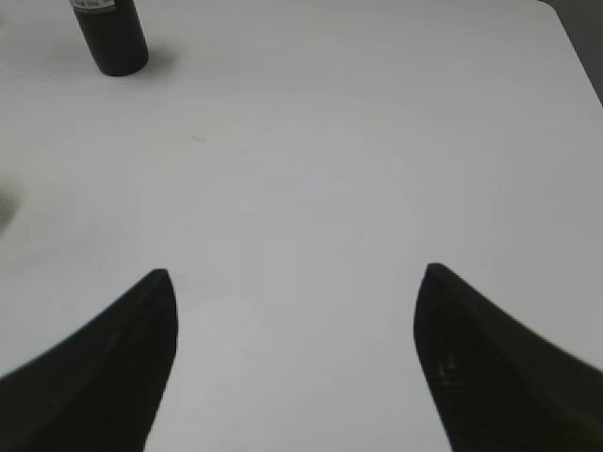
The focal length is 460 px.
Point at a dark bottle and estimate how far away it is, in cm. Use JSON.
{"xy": [109, 24], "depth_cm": 46.0}
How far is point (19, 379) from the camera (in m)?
0.07
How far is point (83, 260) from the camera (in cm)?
36.5
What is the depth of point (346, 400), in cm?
29.9
